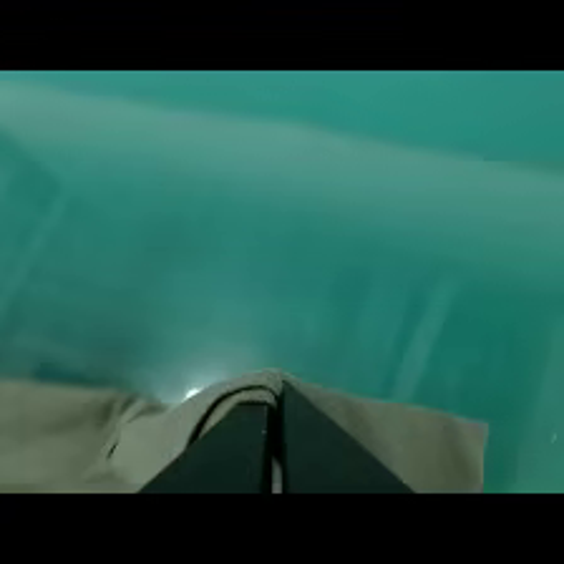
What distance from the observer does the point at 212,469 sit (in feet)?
0.37

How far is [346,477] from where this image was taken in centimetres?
10.7

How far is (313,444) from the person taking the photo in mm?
122

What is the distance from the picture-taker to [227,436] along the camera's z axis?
128mm

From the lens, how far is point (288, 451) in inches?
4.82

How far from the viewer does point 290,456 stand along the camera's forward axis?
11.9 cm

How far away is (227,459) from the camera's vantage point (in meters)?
0.12
